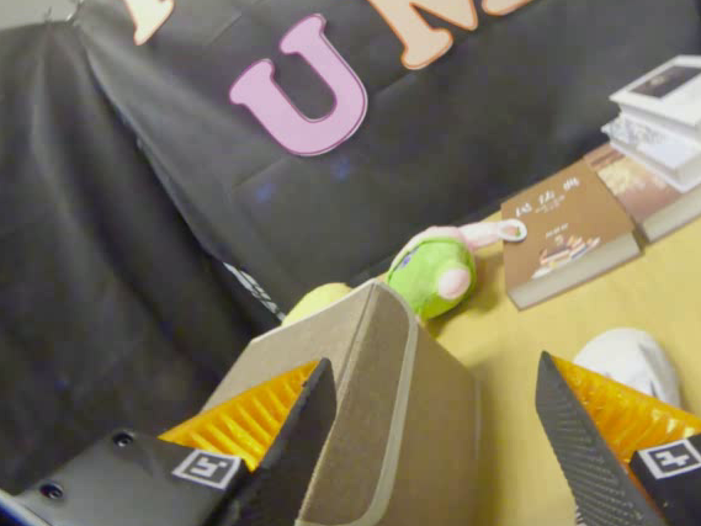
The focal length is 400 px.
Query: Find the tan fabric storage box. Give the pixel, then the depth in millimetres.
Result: (380, 415), 252 millimetres
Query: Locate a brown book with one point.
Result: (563, 237)
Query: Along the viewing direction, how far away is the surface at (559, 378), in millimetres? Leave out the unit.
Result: 116
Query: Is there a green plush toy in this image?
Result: yep
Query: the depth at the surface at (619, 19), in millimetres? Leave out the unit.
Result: 530
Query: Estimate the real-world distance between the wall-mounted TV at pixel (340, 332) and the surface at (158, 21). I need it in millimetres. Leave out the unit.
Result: can't see any wall-mounted TV
